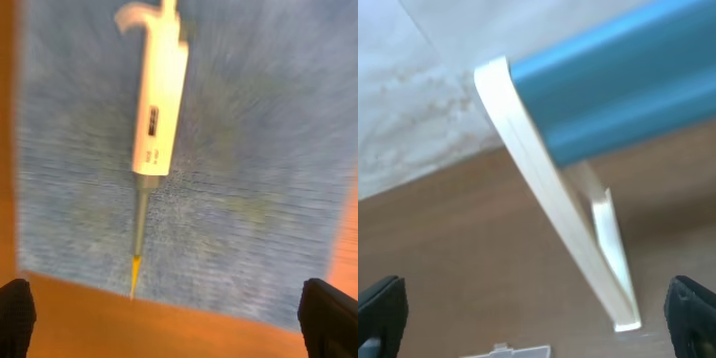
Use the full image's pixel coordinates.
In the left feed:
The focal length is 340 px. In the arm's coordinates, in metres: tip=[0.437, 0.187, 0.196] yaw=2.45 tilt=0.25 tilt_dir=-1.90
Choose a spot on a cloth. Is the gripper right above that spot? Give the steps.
Cloth: pixel (280, 144)
Going straight down, the gripper lands at: (194, 164)
Error right in the picture ≈ 0.069 m
Error up in the picture ≈ 0.018 m
Picture right, in the arm's axes = (cos(yaw), sin(yaw)) = (cos(2.45), sin(2.45)) = (-0.770, 0.638)
Picture up, in the arm's axes = (-sin(yaw), cos(yaw)) = (-0.638, -0.770)
Move = error right × picture right + error up × picture up = 0.069 × (-0.770, 0.638) + 0.018 × (-0.638, -0.770) = (-0.065, 0.030) m
Target = tip + move = (0.437, 0.187) + (-0.065, 0.030) = (0.372, 0.217) m
Distance to move = √((-0.065)² + 0.030²) = 0.072 m
Lined up (within 0.02 m)? 0.072 ≥ 0.02, so no
